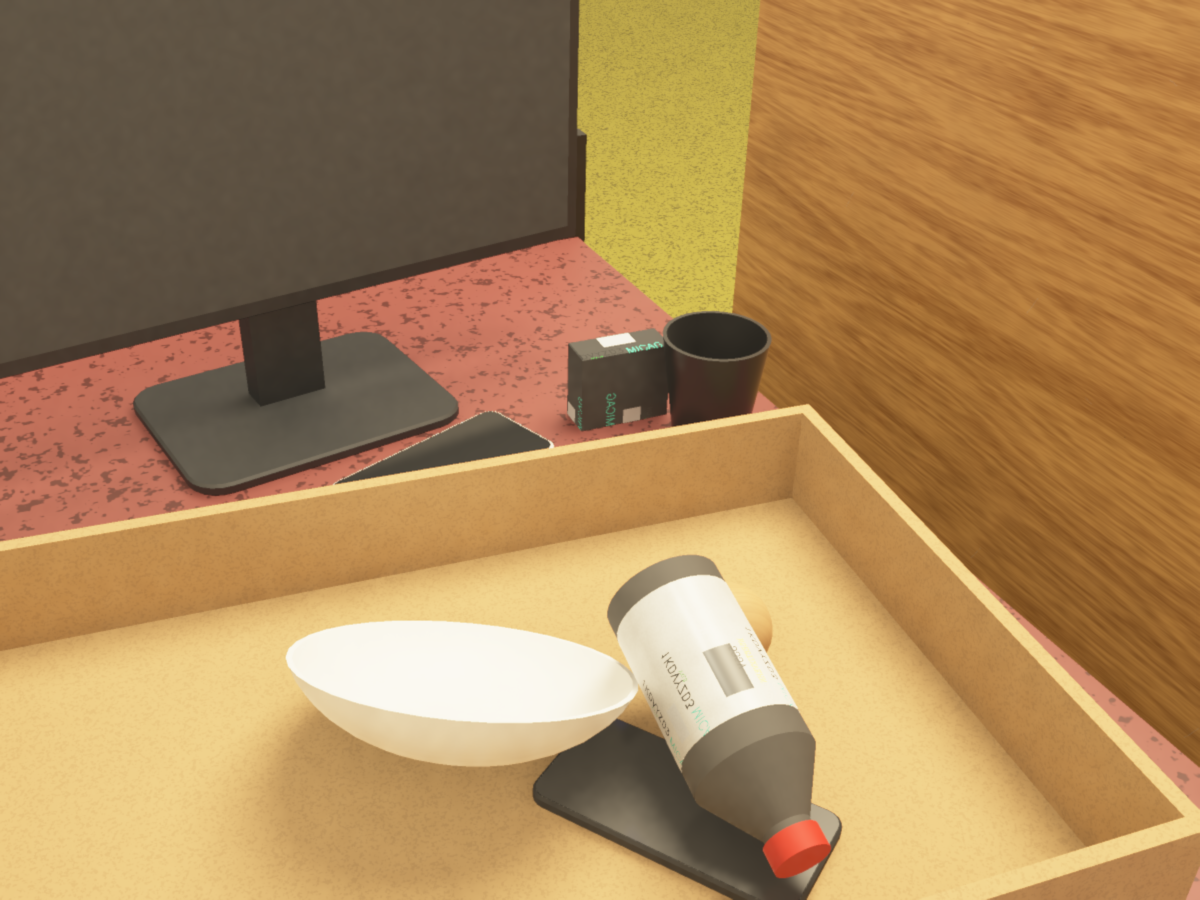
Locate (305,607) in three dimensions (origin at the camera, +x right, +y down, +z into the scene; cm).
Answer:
(-18.7, 10.0, 81.4)

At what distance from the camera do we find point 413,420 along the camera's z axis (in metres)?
0.995

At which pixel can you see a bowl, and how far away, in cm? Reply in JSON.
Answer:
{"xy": [460, 688], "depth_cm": 75.2}

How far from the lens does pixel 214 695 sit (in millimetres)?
745

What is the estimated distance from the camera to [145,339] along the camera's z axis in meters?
0.915

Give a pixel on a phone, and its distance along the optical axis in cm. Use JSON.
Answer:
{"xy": [664, 816], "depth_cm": 66.7}

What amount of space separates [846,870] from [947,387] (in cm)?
61.6

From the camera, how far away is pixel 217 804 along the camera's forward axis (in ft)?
2.220

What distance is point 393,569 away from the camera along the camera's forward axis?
0.842 m

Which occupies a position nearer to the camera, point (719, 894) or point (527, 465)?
point (719, 894)

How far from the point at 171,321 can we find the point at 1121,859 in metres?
0.699

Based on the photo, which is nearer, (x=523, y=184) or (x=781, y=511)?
(x=781, y=511)

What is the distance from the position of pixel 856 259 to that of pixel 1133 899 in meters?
0.765

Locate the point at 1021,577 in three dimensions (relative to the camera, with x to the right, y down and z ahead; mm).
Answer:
(374, 113, 1136)

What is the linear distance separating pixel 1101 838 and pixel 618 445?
37.3 centimetres

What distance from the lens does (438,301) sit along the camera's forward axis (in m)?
1.195

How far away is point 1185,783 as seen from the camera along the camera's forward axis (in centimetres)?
71.1

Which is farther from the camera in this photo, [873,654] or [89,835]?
[873,654]

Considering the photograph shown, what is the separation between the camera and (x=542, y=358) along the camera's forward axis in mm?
1107
